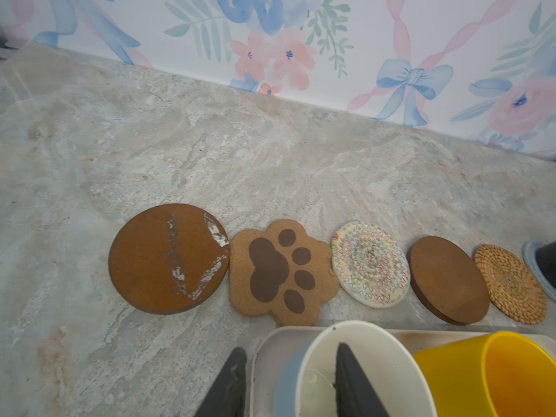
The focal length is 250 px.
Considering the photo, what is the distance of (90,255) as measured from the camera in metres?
0.246

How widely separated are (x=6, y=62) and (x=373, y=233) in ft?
1.773

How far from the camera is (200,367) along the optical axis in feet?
0.701

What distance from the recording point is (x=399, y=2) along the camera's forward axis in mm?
387

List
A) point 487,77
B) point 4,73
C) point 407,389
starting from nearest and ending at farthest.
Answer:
1. point 407,389
2. point 4,73
3. point 487,77

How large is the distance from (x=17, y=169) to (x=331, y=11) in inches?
17.76

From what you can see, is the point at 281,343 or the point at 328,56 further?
the point at 328,56

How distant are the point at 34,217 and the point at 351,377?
0.319 m

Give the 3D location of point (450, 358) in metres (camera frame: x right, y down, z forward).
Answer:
(0.135, 0.109, 0.188)

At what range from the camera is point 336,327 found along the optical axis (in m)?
0.147

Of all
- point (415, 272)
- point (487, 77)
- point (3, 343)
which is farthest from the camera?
point (487, 77)

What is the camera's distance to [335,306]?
10.57 inches

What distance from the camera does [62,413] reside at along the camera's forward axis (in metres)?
0.182

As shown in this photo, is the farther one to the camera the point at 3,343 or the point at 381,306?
the point at 381,306

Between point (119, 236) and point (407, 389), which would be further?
point (119, 236)

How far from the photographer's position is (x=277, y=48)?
431 mm

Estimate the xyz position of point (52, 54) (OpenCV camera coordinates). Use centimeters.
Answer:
(-32.9, -21.1, 38.8)

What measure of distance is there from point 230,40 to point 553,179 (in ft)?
2.373

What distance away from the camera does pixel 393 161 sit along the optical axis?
1.430 feet

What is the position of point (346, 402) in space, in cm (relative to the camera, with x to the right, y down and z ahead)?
(2.0, 5.3, 7.1)

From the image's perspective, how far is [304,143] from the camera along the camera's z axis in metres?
0.406

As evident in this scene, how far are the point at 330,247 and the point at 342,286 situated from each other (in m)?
0.047

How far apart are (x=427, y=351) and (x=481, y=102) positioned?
52.2cm
